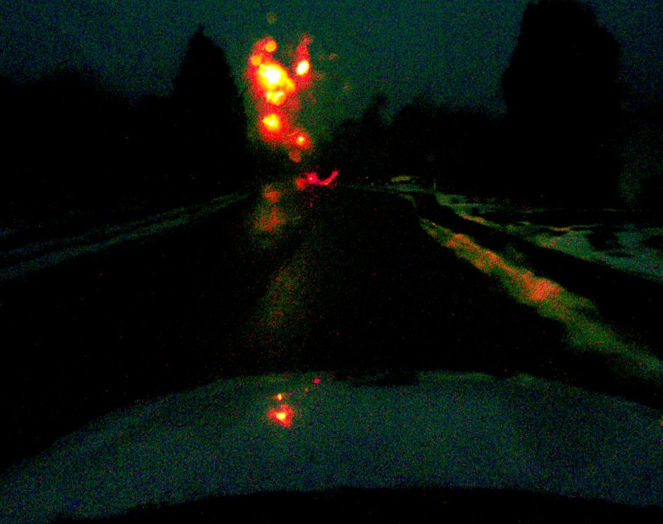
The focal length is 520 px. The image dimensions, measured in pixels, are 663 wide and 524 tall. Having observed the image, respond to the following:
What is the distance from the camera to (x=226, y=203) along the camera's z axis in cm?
2442

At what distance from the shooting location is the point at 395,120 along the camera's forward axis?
5759 cm

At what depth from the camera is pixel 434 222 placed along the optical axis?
14435 mm

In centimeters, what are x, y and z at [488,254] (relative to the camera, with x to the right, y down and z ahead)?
(264, -13, 880)

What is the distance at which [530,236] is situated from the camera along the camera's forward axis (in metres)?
11.7

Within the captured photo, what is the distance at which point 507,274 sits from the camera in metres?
7.35

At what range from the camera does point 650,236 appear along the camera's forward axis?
882 centimetres

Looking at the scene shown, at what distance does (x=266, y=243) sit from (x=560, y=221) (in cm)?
746

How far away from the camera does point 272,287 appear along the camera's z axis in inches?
292

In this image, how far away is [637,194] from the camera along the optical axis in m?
15.4

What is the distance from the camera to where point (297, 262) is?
9449 mm

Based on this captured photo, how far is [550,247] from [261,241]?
6.31 meters

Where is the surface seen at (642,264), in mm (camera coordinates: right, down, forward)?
(4691, 58, 7725)

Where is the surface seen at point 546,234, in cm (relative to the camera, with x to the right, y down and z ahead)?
(479, -59, 1144)
